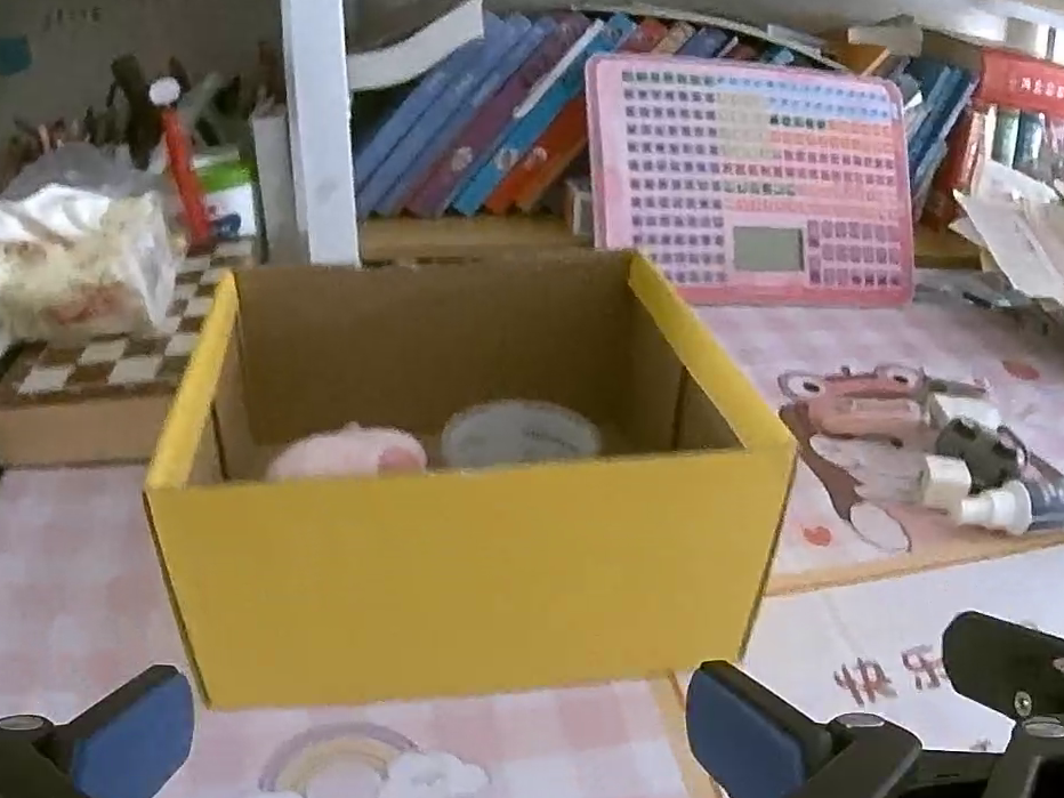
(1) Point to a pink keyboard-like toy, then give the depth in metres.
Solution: <755, 184>, 0.676 m
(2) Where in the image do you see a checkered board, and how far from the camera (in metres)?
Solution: <98, 378>, 0.498 m
